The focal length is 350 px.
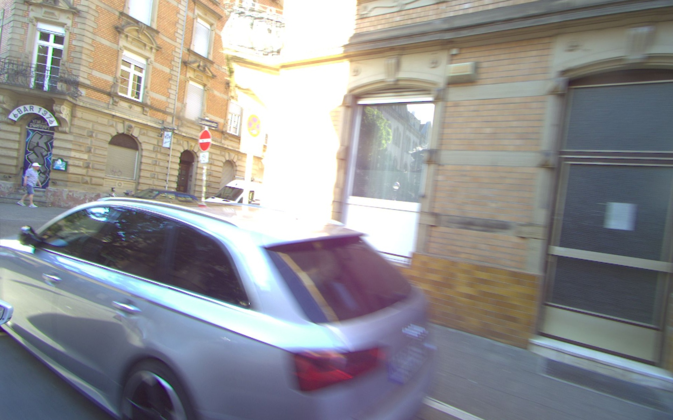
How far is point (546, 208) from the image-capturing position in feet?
14.0

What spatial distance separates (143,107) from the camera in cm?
1742

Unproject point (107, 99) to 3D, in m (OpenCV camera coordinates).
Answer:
(-10.77, -5.39, 16.15)

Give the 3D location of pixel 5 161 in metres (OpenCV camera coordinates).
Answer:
(-14.06, -2.37, 14.61)

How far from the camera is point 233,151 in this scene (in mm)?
22869

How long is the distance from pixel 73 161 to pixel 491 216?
57.6ft

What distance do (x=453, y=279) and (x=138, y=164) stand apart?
59.1 ft

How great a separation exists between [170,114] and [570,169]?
19310 millimetres

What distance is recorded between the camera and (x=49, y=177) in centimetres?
1513

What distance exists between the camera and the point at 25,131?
1494 cm

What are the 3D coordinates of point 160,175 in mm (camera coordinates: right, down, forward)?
(-9610, -2260, 18692)

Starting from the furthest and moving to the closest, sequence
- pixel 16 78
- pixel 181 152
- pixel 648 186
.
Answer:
1. pixel 181 152
2. pixel 16 78
3. pixel 648 186

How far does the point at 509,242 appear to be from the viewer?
4507 millimetres

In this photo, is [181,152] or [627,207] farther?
[181,152]

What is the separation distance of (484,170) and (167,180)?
18392 mm

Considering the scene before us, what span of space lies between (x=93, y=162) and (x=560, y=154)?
60.2 ft

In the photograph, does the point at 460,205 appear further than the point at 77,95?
No

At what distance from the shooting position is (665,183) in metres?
3.90

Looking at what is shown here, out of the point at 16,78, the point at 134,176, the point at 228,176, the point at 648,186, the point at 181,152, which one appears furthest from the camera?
the point at 228,176

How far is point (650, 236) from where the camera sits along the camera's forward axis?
12.8 feet

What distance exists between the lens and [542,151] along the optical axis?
14.2 ft

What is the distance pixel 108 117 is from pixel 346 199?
1554 centimetres

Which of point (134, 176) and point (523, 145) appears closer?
point (523, 145)
